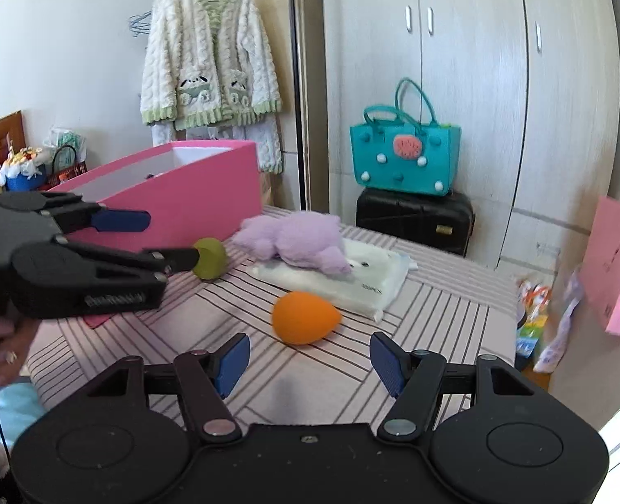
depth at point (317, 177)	1.395m.
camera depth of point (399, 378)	0.090m.
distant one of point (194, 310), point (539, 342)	Point (539, 342).
